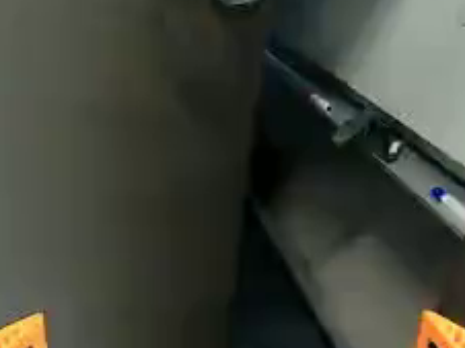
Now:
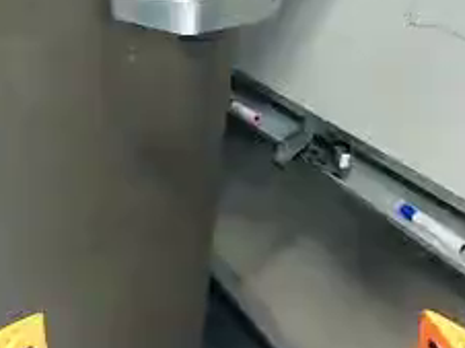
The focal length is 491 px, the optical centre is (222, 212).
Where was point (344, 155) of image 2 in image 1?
[395, 142]
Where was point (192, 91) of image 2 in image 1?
[229, 51]
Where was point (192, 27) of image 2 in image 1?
out of view
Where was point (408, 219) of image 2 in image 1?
[437, 200]
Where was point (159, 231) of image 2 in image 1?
[195, 156]
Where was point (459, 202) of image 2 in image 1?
out of view
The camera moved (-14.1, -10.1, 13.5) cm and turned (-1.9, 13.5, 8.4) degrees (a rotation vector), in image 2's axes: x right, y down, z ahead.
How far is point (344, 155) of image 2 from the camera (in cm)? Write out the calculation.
Match in image 1: (395, 142)
Lens distortion: small
Corrected for the turn = (395, 142) rotated by (1.9, -13.5, -8.4) degrees = (261, 114)
Shift in x = 261 - 344 = -83 px
Pixels from centre = 261 - 222 = 39 px
Depth = (focal length * move right - pixels from centre * move ahead) / shift = (491 * (-14.1) - 39 * 13.5) / (-83) = (-6923.1 - 526.5) / (-83) = -7449.6 / (-83) = 89.8 cm
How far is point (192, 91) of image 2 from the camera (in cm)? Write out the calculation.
Match in image 1: (229, 51)
Lens distortion: small
Corrected for the turn = (229, 51) rotated by (1.9, -13.5, -8.4) degrees = (85, 37)
Shift in x = 85 - 192 = -107 px
Pixels from centre = 85 - 222 = -137 px
Depth = (focal length * move right - pixels from centre * move ahead) / shift = (491 * (-14.1) - (-137) * 13.5) / (-107) = (-6923.1 - (-1849.5)) / (-107) = -5073.6 / (-107) = 47.4 cm
